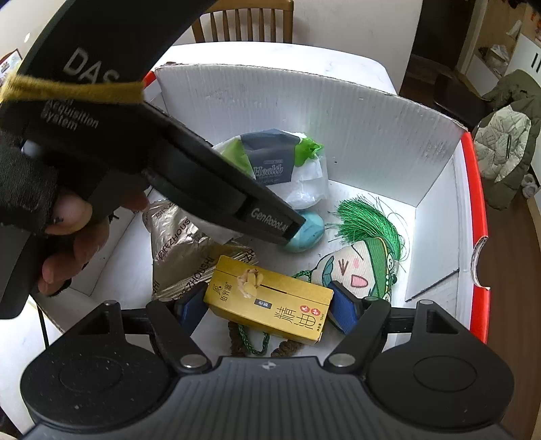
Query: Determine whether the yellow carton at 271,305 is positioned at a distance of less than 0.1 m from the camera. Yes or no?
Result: no
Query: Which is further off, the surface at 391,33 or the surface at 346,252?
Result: the surface at 391,33
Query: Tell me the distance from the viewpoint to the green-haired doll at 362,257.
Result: 0.16 m
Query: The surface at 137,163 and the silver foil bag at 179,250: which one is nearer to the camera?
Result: the surface at 137,163
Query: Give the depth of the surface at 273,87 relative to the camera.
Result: 0.18 m
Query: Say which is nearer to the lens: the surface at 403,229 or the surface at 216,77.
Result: the surface at 216,77
